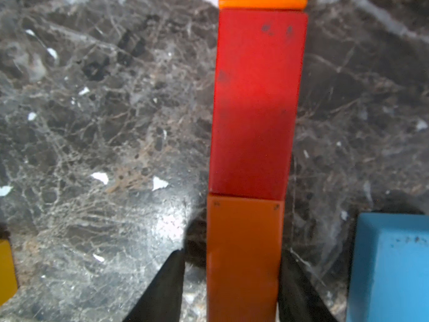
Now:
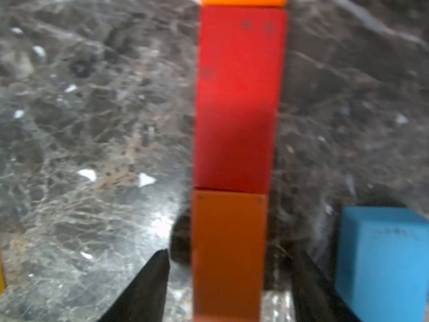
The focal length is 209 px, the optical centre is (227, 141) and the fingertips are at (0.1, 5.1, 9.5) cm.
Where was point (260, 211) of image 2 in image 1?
[276, 217]
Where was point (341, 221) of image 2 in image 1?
[357, 227]
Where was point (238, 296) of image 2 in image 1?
[252, 300]
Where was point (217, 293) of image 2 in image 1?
[231, 297]
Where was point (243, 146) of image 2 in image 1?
[261, 152]
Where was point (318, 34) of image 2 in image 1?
[337, 37]
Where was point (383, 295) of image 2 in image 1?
[400, 303]
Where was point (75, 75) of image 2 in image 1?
[88, 78]
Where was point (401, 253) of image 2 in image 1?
[420, 261]
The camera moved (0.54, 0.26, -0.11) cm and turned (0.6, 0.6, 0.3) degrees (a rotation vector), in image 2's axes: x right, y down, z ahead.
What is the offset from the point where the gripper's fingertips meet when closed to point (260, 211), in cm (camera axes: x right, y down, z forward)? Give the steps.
Same point in image 1: (276, 217)
Lens distortion: small
With the camera's turn undone = (276, 217) rotated by (-0.6, -0.6, -0.3) degrees = (274, 219)
Shift in x = 274 − 260 = 14 px
Pixels from centre = 274 − 227 = 47 px
Depth = (focal length × move right − pixels from centre × move ahead) ÷ shift = (209 × 0.54 − 47 × (-0.11)) ÷ 14 = (112.86 − (-5.17)) ÷ 14 = 118.03 ÷ 14 = 8.4 cm
Right of the camera ≈ 1.3 cm
Down from the camera ≈ 2.6 cm
From the fingertips = (right, down, depth) − fingertips = (1.3, 2.6, 8.4) − (0.1, 5.1, 9.5) = (1.2, -2.5, -1.1) cm
Would closing now pinch that exact spot? no
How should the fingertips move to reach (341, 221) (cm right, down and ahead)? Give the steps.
Same point in image 1: (357, 227)
Lens distortion: small
With the camera's turn undone = (357, 227) rotated by (-0.6, -0.6, -0.3) degrees = (355, 228)
Shift in x = 355 − 341 = 14 px
Pixels from centre = 355 − 227 = 128 px
Depth = (focal length × move right − pixels from centre × move ahead) ÷ shift = (209 × 0.54 − 128 × (-0.11)) ÷ 14 = (112.86 − (-14.08)) ÷ 14 = 126.94 ÷ 14 = 9.1 cm
Right of the camera ≈ 5.0 cm
Down from the camera ≈ 3.3 cm
From the fingertips = (right, down, depth) − fingertips = (5.0, 3.3, 9.1) − (0.1, 5.1, 9.5) = (4.9, -1.8, -0.4) cm
Would closing now pinch that exact spot? no
